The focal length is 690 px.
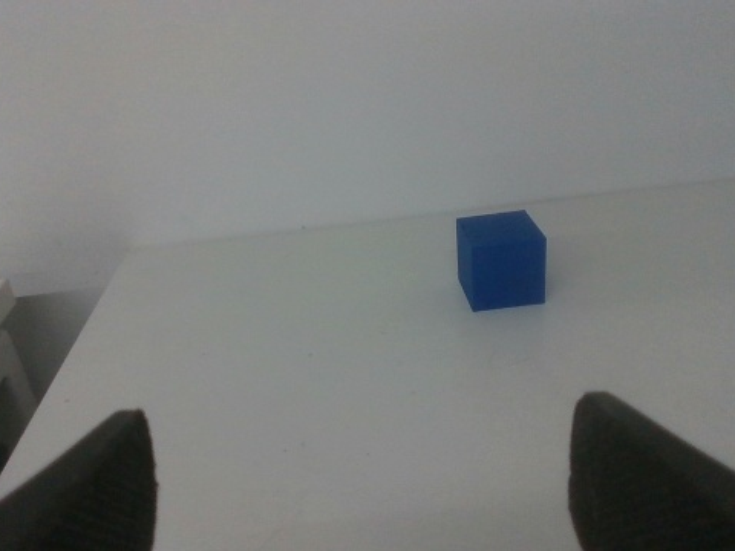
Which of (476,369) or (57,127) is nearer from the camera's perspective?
(476,369)

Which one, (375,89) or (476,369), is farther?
(375,89)

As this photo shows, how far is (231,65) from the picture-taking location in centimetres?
58.7

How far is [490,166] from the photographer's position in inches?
25.03

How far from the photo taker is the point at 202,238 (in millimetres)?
661

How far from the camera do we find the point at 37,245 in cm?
66.0

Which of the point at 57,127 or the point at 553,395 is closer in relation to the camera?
the point at 553,395

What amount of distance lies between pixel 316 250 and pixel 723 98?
379 millimetres

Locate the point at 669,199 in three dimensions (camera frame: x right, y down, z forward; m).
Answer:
(0.269, -0.067, 0.626)

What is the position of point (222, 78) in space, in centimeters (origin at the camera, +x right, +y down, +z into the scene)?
(-12.4, -16.8, 59.1)

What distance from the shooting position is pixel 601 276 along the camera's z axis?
20.43 inches

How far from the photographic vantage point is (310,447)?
0.385 meters

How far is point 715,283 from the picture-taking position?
49.0 cm

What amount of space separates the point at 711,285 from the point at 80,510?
0.486 m

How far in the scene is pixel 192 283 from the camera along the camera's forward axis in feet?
1.945

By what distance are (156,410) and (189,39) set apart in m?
0.316

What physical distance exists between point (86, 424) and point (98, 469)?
0.370 metres

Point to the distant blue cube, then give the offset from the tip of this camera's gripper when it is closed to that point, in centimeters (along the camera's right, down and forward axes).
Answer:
[498, 260], offset (8.7, -3.9, 34.9)
